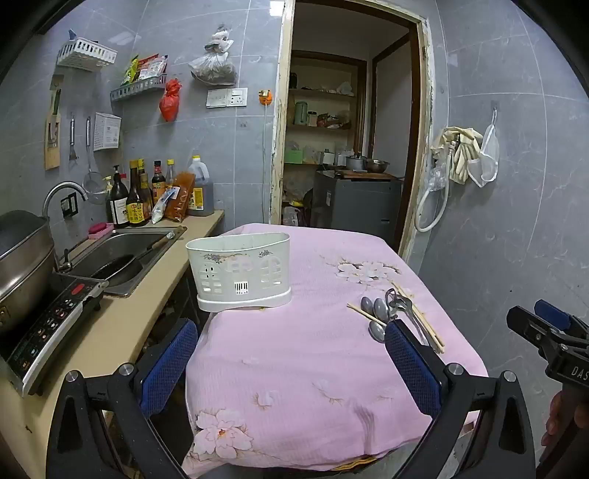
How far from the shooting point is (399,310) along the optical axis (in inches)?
16.56

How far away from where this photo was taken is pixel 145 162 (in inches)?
32.34

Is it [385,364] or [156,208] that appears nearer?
[385,364]

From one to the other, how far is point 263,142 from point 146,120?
575mm

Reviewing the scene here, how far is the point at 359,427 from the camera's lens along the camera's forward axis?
0.654 ft

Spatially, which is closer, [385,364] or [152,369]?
[152,369]

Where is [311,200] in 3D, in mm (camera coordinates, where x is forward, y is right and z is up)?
(1869, 174, 476)

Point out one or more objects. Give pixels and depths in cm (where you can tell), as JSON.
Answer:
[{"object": "white utensil holder", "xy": [239, 271], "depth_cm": 37.7}, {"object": "open doorway", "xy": [350, 147], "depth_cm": 206.5}, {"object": "pink floral tablecloth", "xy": [295, 350], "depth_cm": 32.7}, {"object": "grey tiled wall", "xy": [515, 221]}, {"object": "sink", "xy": [105, 250], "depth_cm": 63.1}, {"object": "induction cooker", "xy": [52, 324]}]

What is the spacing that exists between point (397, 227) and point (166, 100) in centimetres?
132.7

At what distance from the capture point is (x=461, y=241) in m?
0.815

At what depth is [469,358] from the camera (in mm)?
288

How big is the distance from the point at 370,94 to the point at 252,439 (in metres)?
2.422

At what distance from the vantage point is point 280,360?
303mm

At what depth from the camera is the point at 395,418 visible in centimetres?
20.9

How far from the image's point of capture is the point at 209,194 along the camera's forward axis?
861mm

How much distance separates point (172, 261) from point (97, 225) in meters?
0.505

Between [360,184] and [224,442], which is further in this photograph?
[360,184]

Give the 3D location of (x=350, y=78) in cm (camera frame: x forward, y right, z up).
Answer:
(175.1, 61.3, 184.3)
